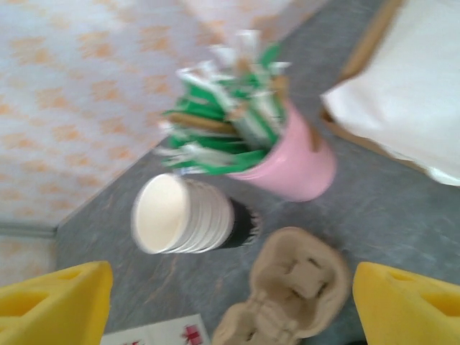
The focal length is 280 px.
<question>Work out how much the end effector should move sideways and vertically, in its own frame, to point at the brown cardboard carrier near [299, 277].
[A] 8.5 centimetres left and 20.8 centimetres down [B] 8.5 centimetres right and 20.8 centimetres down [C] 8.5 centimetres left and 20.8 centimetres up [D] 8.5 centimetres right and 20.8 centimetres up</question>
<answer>[B] 8.5 centimetres right and 20.8 centimetres down</answer>
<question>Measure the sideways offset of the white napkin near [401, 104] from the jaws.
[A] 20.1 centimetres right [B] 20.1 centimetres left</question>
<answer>[A] 20.1 centimetres right</answer>
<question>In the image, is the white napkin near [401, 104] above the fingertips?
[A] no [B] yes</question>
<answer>[B] yes</answer>
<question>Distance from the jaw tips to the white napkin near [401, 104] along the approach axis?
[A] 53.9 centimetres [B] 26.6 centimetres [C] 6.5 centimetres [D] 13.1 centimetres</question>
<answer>[B] 26.6 centimetres</answer>
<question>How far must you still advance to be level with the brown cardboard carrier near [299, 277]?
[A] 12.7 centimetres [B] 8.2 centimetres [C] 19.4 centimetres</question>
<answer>[C] 19.4 centimetres</answer>
